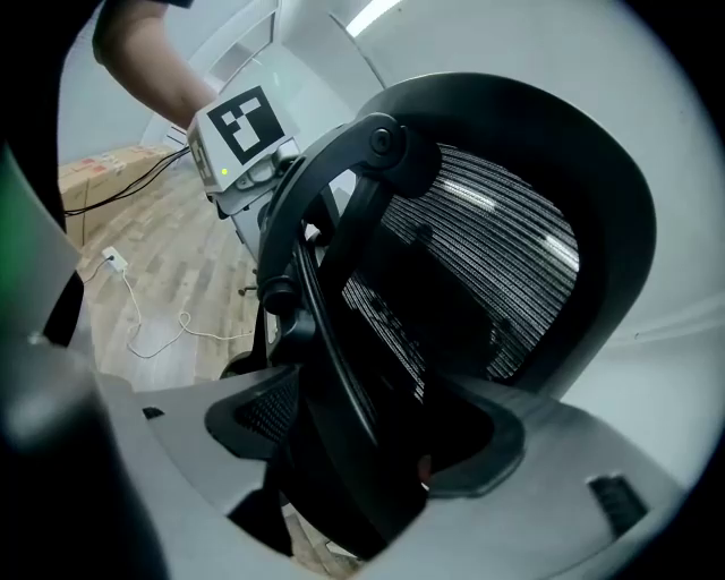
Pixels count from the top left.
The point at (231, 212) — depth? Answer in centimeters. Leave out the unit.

13.8

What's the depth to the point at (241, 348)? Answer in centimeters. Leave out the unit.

99.4

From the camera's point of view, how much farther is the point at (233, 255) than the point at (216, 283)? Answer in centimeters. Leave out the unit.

37.8

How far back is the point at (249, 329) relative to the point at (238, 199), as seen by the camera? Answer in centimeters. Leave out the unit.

101.1

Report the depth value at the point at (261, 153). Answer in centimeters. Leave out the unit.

11.7

